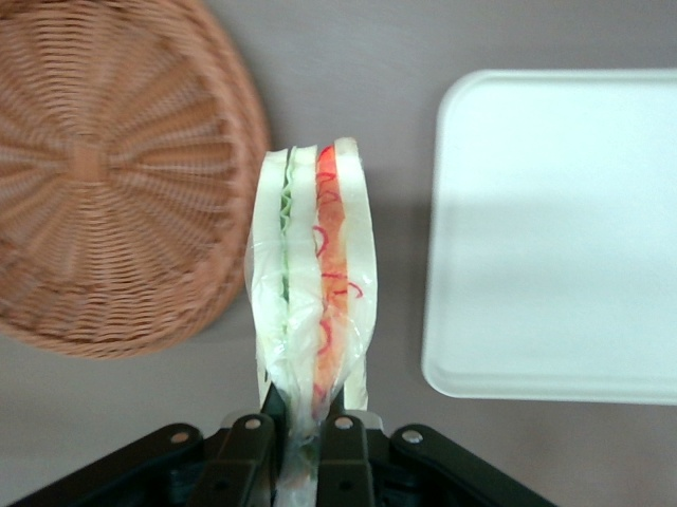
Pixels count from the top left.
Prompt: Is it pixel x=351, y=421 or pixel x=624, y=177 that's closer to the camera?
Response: Pixel x=351, y=421.

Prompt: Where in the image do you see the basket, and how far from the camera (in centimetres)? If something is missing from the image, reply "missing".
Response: x=105, y=168, 31.2 cm

